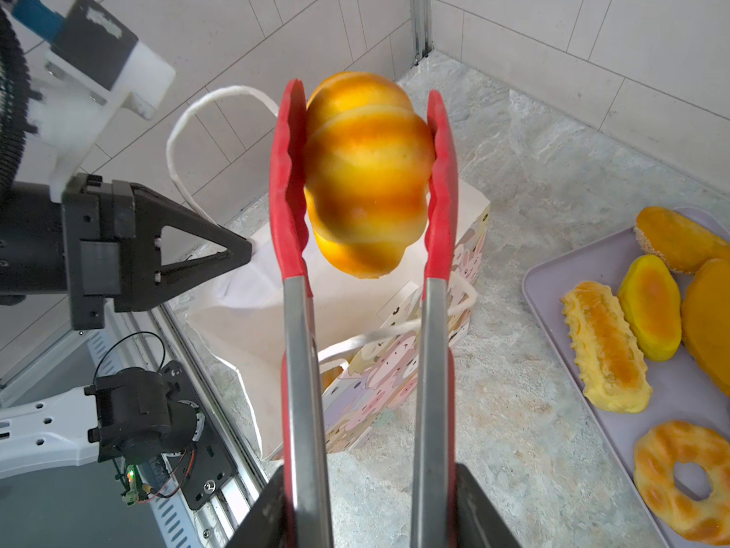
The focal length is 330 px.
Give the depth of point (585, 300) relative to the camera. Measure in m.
0.398
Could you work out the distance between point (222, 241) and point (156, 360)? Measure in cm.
40.5
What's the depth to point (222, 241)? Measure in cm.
24.0
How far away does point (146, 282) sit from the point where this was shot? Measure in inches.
8.4
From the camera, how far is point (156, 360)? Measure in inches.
21.1
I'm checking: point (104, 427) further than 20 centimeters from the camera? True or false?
True.
